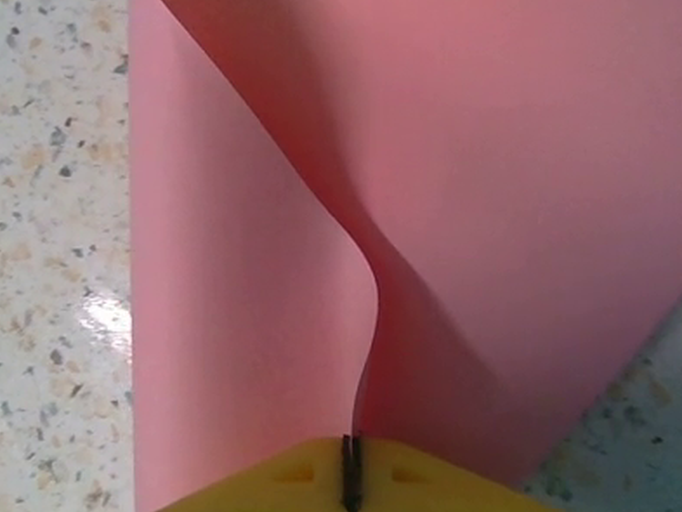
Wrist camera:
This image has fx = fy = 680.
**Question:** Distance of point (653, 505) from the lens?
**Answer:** Roughly 9.4cm

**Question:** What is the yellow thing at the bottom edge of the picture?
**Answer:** It looks like the gripper's yellow fingers, with dark tips meeting in the middle.

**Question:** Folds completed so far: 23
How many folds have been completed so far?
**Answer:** 23 folds

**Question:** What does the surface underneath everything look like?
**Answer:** Pale and shiny with multicoloured speckles

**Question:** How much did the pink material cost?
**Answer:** I can't tell its price from the photo.

